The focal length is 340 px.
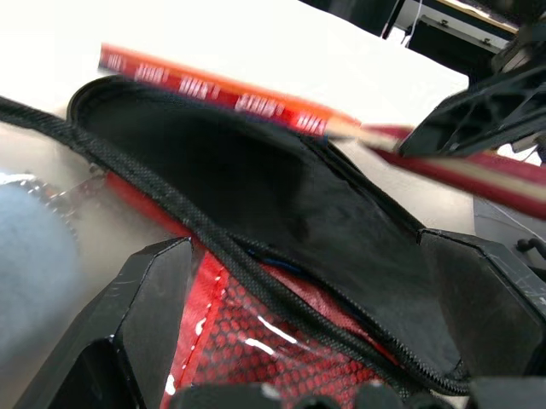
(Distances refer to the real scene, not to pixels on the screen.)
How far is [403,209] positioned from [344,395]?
0.433ft

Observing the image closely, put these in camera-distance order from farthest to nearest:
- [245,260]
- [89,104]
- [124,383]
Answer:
[89,104], [245,260], [124,383]

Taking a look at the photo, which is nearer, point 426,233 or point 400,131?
point 426,233

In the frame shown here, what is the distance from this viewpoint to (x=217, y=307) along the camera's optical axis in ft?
0.408

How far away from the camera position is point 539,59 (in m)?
0.125

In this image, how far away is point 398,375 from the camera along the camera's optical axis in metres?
0.139

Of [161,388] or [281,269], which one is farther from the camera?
[281,269]

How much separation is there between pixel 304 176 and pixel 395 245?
7.3 cm

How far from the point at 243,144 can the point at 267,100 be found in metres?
0.088

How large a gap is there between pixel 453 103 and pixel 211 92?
0.099 meters

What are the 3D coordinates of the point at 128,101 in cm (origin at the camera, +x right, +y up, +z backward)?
(-9.2, 6.7, -21.1)

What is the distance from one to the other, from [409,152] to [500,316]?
0.104 m

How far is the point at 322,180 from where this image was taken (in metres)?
0.229

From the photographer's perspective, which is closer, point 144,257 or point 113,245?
point 144,257

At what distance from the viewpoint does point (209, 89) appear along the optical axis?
14.2 cm

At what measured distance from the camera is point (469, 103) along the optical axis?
13.2 cm

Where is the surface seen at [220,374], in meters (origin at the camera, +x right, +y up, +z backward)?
(-0.018, -0.056, -0.112)

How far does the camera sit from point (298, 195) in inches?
8.27

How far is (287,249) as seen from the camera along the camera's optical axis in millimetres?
176

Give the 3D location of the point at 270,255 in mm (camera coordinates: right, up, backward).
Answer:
(-1, -21, -149)

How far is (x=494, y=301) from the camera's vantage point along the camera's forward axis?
0.069 metres

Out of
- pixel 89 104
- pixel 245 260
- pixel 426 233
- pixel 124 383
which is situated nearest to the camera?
pixel 124 383
